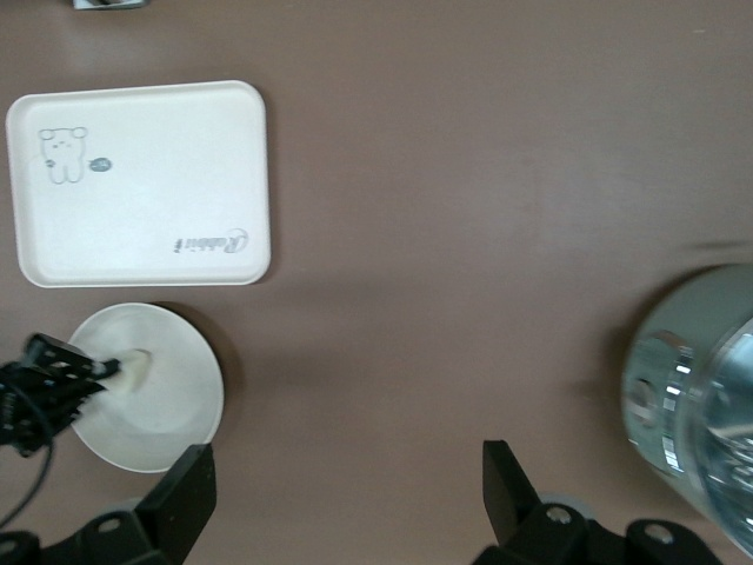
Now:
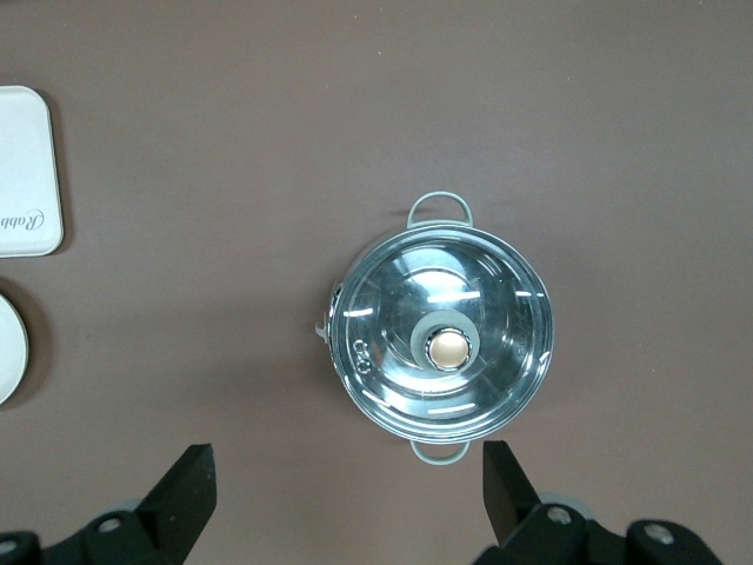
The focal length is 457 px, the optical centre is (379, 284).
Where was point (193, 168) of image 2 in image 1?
[436, 183]
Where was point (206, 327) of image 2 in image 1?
[437, 382]
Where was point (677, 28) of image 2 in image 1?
out of view
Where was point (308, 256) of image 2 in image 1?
[578, 298]
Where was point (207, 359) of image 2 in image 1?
[435, 421]
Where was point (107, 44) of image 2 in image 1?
[340, 28]
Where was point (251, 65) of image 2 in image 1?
[521, 53]
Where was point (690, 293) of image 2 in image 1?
out of view
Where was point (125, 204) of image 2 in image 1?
[346, 225]
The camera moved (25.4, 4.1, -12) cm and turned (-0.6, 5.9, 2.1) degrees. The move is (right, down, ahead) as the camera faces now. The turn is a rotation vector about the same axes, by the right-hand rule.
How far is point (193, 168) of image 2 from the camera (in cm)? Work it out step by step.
Same point in image 1: (436, 183)
Lens distortion: small
Corrected for the turn = (436, 183) rotated by (0.6, -5.9, -2.1) degrees = (385, 178)
Disparity in x = 385 - 193 = 192 px
Pixels from centre = 385 - 379 = 6 px
Depth = (focal length * move right - pixels from centre * move ahead) / disparity = (457 * 25.4 - 6 * (-12)) / 192 = (11607.8 - (-72)) / 192 = 11679.8 / 192 = 60.8 cm
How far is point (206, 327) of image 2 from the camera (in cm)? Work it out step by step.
Same point in image 1: (437, 382)
Lens distortion: small
Corrected for the turn = (437, 382) rotated by (0.6, -5.9, -2.1) degrees = (393, 375)
Disparity in x = 393 - 206 = 187 px
Pixels from centre = 393 - 379 = 14 px
Depth = (focal length * move right - pixels from centre * move ahead) / disparity = (457 * 25.4 - 14 * (-12)) / 187 = (11607.8 - (-168)) / 187 = 11775.8 / 187 = 63.0 cm
